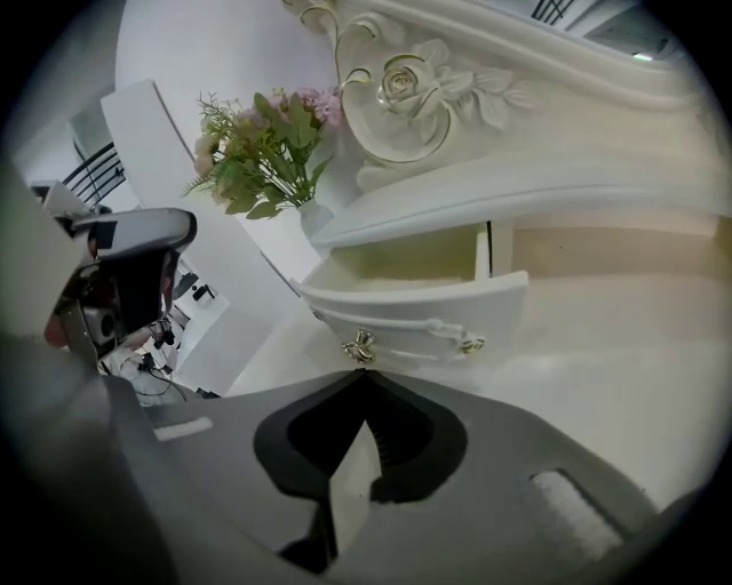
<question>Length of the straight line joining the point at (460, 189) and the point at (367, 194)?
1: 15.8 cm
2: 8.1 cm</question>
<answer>1</answer>
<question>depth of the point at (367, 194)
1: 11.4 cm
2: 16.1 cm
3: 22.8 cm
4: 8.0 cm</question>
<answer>3</answer>
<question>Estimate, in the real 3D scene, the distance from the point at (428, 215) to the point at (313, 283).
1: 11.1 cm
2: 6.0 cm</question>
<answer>1</answer>
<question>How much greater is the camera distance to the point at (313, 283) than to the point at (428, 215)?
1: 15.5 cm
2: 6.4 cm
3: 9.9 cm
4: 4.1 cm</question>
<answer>2</answer>
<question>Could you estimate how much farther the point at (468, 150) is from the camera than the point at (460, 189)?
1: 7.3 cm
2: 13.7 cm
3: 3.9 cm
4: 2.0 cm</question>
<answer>3</answer>
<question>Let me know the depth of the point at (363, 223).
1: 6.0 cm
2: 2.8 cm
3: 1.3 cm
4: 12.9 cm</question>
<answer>4</answer>
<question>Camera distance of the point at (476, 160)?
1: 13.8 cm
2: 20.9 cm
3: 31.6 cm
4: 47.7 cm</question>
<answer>1</answer>
